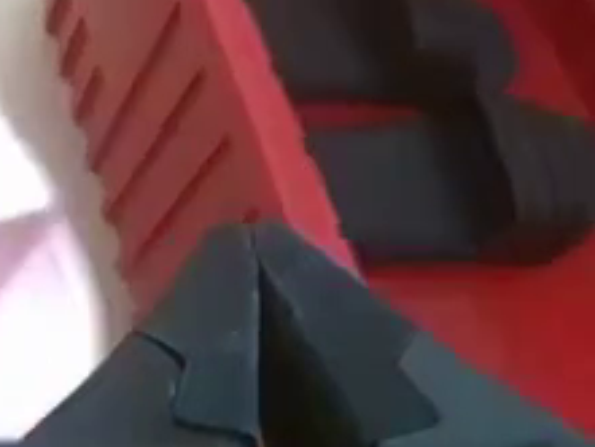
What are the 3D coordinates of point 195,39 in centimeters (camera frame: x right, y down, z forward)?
(-3.8, -6.8, 31.4)

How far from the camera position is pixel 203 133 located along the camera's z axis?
0.36 metres

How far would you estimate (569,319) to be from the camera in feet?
1.96

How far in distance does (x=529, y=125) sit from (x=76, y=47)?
0.29m

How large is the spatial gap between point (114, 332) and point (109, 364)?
1.309 feet

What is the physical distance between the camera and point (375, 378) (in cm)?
7.1

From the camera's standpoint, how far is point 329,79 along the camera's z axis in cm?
54.8

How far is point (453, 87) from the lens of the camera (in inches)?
22.99

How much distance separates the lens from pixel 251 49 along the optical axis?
0.31 meters

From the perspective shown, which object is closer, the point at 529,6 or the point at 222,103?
the point at 222,103

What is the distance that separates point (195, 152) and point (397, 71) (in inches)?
9.13

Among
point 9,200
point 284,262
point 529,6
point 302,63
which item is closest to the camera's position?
point 284,262

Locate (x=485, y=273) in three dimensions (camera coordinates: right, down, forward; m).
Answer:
(0.116, 0.029, 0.579)

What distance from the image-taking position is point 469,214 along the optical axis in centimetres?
56.0

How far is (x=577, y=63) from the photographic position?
27.58 inches

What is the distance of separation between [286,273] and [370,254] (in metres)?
0.44

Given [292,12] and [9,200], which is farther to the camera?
[292,12]

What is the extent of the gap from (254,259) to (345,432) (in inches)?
1.08

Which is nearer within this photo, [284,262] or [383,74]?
[284,262]

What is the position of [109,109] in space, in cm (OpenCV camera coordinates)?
(-9.8, -6.0, 44.3)

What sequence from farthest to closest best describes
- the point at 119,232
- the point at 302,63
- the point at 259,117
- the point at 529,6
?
the point at 529,6 → the point at 302,63 → the point at 119,232 → the point at 259,117

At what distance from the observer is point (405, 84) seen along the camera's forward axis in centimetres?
57.0

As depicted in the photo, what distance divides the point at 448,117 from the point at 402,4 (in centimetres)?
8.1
